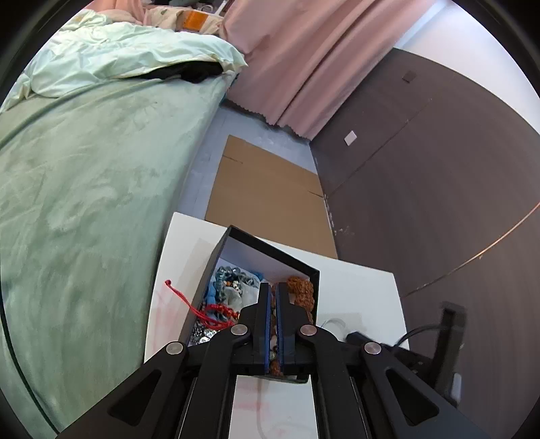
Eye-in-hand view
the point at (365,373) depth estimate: 5.6 cm
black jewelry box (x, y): (303,267)
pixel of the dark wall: (438,169)
